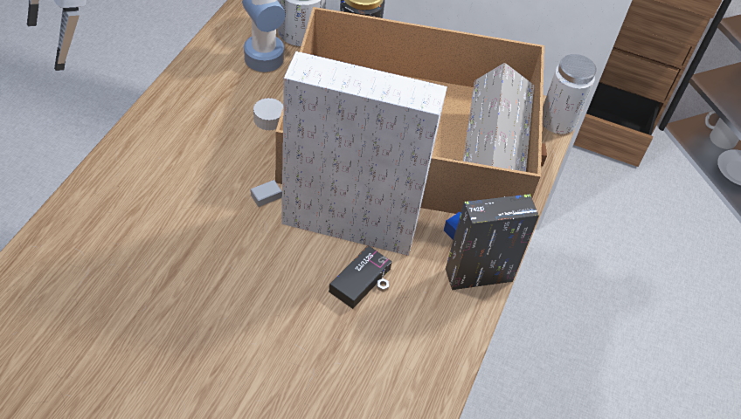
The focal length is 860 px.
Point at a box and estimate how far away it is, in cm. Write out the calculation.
Location: (360, 277)
Edges: (338, 299), (381, 255)
Size in the image = √((381 - 338)² + (299 - 255)²) = 62 px
Actual size ≈ 9.5 cm
Depth = focal length × actual size / size in the image = 860 × 9.5 / 62 = 131.8 cm
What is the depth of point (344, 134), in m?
1.143
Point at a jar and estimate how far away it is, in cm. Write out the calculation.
Location: (568, 93)
Edges: (552, 131), (582, 55)
Size in the image = √((582 - 552)² + (131 - 55)²) = 82 px
Actual size ≈ 13.9 cm
Depth = focal length × actual size / size in the image = 860 × 13.9 / 82 = 145.8 cm
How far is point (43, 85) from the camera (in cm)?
254.4
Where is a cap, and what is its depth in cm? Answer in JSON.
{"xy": [267, 113], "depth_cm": 143.8}
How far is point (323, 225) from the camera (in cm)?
130.7
